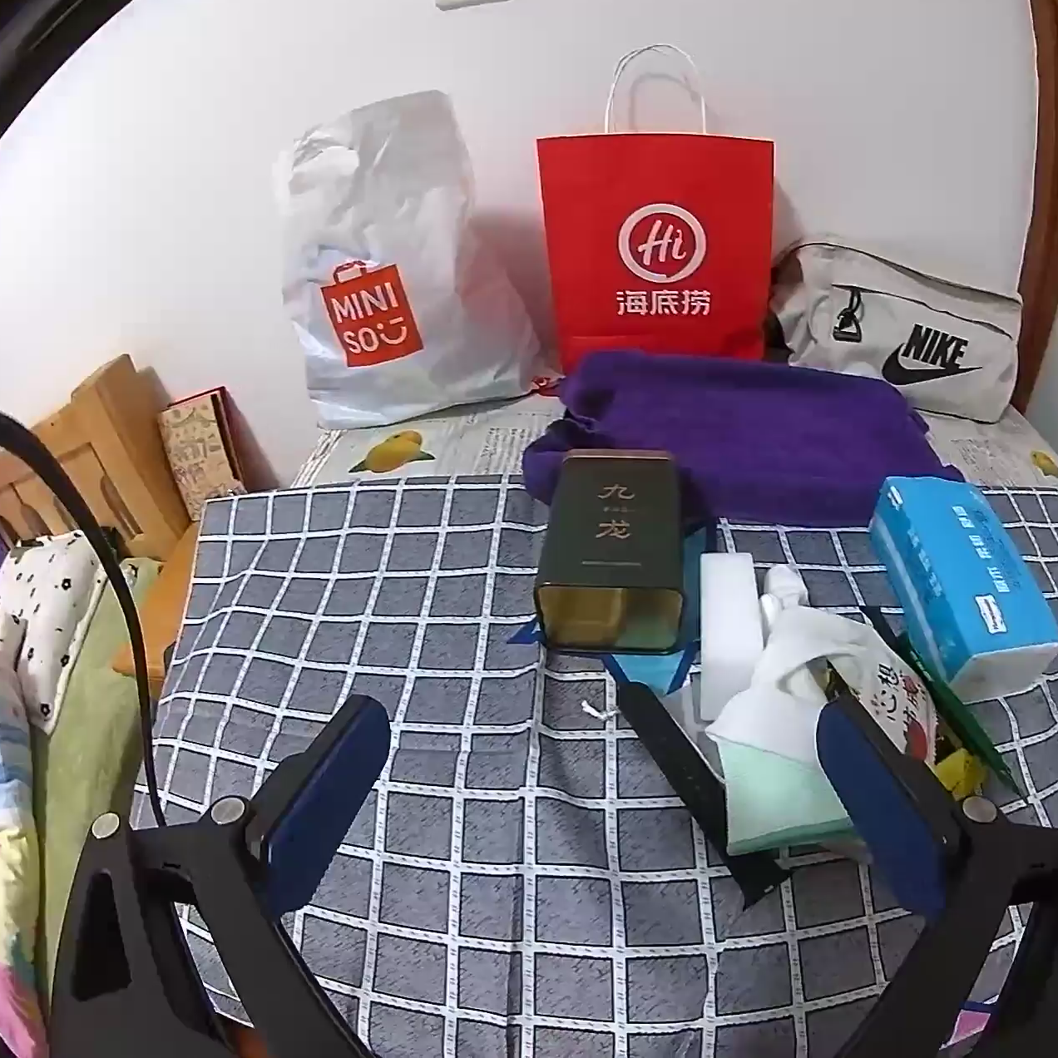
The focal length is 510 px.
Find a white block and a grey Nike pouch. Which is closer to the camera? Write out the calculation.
White block: pixel (728, 608), depth: about 25.1 cm
Grey Nike pouch: pixel (903, 333), depth: about 45.3 cm
Comparison: 25.1 < 45.3
Answer: white block
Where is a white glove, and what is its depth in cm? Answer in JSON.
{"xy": [788, 667], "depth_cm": 21.1}
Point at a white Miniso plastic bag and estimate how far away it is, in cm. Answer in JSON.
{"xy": [381, 268], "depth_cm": 35.8}
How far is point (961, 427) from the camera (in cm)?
48.7
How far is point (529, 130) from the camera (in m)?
0.432
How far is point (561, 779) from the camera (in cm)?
24.0
